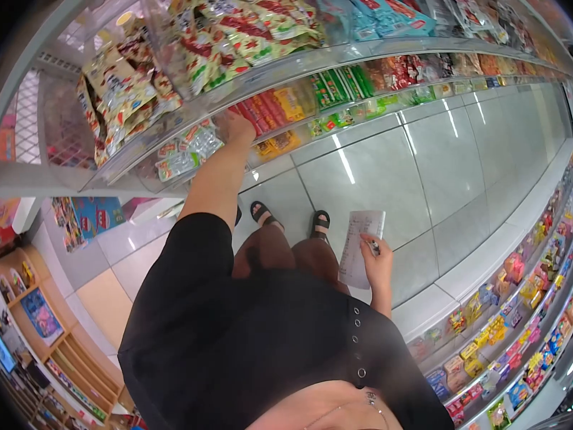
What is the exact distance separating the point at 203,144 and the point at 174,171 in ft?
0.419

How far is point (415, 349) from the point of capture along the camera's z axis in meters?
1.029

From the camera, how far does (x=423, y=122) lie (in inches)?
46.94

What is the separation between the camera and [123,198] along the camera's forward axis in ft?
1.658

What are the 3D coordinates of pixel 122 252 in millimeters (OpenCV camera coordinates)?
(-1120, 243, 1180)

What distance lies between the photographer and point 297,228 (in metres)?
1.284

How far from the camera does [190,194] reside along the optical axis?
0.279 meters

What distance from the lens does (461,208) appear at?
1240mm

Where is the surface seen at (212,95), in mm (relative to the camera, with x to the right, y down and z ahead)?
(-114, -183, 288)

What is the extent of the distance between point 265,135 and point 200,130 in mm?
187

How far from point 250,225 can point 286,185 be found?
0.301 metres

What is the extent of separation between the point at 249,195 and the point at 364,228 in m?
0.847

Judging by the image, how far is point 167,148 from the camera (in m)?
0.571

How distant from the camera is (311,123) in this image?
2.761 ft

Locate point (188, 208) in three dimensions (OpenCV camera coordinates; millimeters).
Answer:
(-124, -8, 260)

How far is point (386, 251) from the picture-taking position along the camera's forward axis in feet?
1.446

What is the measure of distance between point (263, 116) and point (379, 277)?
0.521 metres
